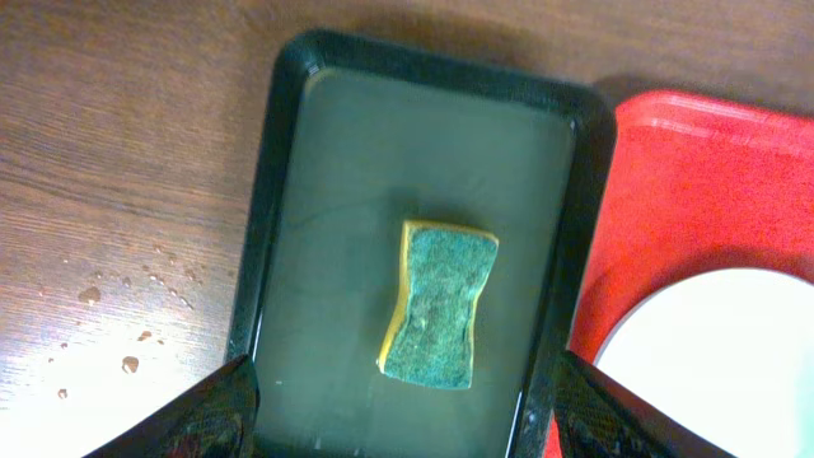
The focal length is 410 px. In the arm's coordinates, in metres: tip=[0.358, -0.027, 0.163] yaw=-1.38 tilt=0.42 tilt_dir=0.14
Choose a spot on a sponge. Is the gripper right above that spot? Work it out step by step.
Sponge: at (448, 252)
Going straight down, the gripper lands at: (400, 277)
Error right in the picture ≈ 0.027 m
Error up in the picture ≈ 0.015 m
Picture right, in the arm's axes = (cos(yaw), sin(yaw)) = (cos(-1.38), sin(-1.38)) = (0.190, -0.982)
Picture up, in the arm's axes = (-sin(yaw), cos(yaw)) = (0.982, 0.190)
Move = error right · picture right + error up · picture up = 0.027 · (0.190, -0.982) + 0.015 · (0.982, 0.190) = (0.020, -0.024) m
Goal = tip + move = (0.358, -0.027) + (0.020, -0.024) = (0.378, -0.051) m
Distance to move = √(0.020² + (-0.024)²) = 0.031 m
Lined up (within 0.02 m)? 0.031 ≥ 0.02, so no
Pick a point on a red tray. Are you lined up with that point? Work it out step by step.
Red tray: at (707, 204)
Going straight down, the gripper lands at: (400, 277)
Error right in the picture ≈ 0.202 m
Error up in the picture ≈ 0.047 m
Picture right, in the arm's axes = (cos(yaw), sin(yaw)) = (cos(-1.38), sin(-1.38)) = (0.190, -0.982)
Picture up, in the arm's axes = (-sin(yaw), cos(yaw)) = (0.982, 0.190)
Move = error right · picture right + error up · picture up = 0.202 · (0.190, -0.982) + 0.047 · (0.982, 0.190) = (0.085, -0.189) m
Goal = tip + move = (0.358, -0.027) + (0.085, -0.189) = (0.443, -0.216) m
Distance to move = √(0.085² + (-0.189)²) = 0.207 m
Lined up (within 0.02 m)? 0.207 ≥ 0.02, so no
